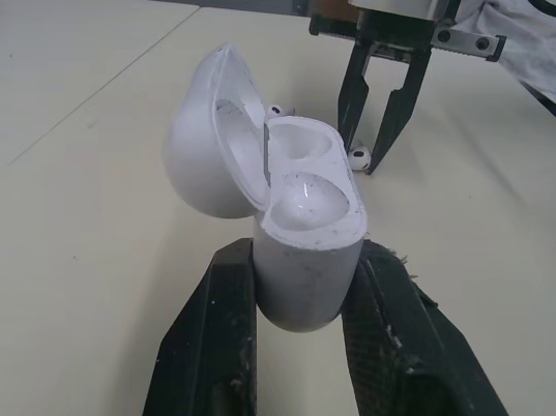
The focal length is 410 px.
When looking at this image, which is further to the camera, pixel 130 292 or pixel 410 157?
pixel 410 157

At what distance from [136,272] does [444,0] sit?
0.180m

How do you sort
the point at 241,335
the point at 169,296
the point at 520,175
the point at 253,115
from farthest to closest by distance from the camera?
the point at 520,175, the point at 169,296, the point at 253,115, the point at 241,335

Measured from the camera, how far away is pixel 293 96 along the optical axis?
343 millimetres

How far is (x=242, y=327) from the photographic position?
63 mm

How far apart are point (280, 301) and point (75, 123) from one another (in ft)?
0.851

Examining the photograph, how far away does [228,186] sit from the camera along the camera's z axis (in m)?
0.068

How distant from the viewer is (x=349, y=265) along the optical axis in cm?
7.3

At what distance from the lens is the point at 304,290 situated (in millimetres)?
74

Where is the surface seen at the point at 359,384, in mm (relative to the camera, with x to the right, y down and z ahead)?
(15, 32, 73)

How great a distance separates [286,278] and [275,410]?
3.09 inches

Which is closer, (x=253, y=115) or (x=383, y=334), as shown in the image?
(x=383, y=334)

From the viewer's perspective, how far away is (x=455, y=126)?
325 millimetres

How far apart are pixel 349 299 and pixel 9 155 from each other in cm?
24.5

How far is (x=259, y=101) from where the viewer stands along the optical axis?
0.315ft

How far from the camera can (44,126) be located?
10.74 inches

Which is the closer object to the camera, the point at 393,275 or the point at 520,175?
the point at 393,275

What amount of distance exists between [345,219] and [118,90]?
30.9cm

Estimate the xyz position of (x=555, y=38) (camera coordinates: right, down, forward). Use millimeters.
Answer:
(576, -352, 868)

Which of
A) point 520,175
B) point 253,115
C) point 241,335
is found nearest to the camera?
point 241,335

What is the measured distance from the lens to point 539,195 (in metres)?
0.258

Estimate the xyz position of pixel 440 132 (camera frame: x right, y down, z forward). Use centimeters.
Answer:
(12.3, -5.7, 31.3)
